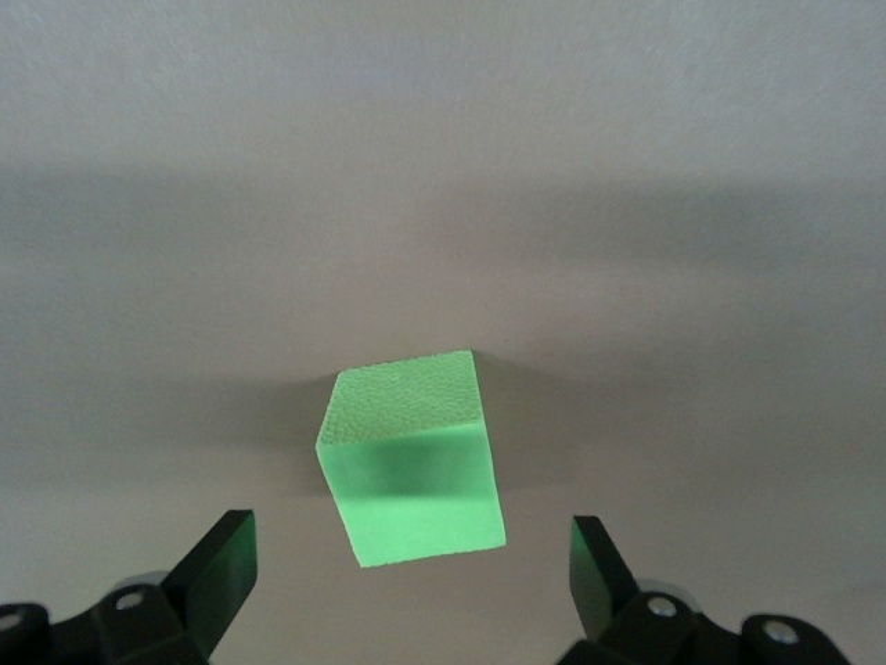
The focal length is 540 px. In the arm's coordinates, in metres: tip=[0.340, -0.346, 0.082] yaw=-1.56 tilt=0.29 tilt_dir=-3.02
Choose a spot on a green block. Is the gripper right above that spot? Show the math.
Green block: pixel (404, 456)
Where the gripper would land: (415, 479)
Gap right in the image: about -0.004 m
Gap up in the image: about 0.010 m
Image right, in the arm's axes = (cos(yaw), sin(yaw)) = (cos(-1.56), sin(-1.56)) = (0.011, -1.000)
Image up, in the arm's axes = (-sin(yaw), cos(yaw)) = (1.000, 0.011)
Move = gap right * image right + gap up * image up = -0.004 * (0.011, -1.000) + 0.010 * (1.000, 0.011) = (0.010, 0.004) m
Goal = tip + move = (0.340, -0.346) + (0.010, 0.004) = (0.350, -0.342) m
Distance to move = sqrt(0.010^2 + 0.004^2) = 0.011 m
Lined up (within 0.02 m)? 0.011 < 0.02, so yes
